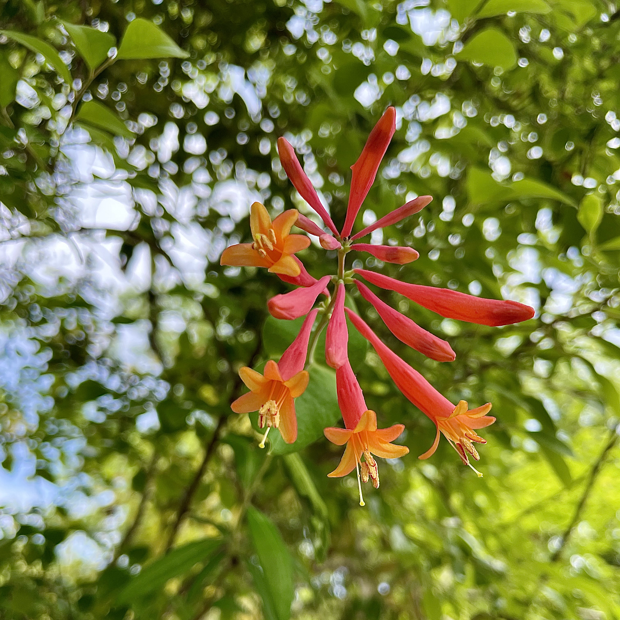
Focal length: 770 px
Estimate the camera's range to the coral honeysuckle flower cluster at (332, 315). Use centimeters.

approximately 19.4 centimeters

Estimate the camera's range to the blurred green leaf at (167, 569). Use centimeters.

approximately 26.5 centimeters

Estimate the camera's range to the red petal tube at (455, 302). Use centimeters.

approximately 19.9 centimeters

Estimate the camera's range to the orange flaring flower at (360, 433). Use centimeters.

approximately 20.2 centimeters

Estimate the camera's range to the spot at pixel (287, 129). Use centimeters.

approximately 34.4 centimeters

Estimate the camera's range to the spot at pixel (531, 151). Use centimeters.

approximately 32.1 centimeters

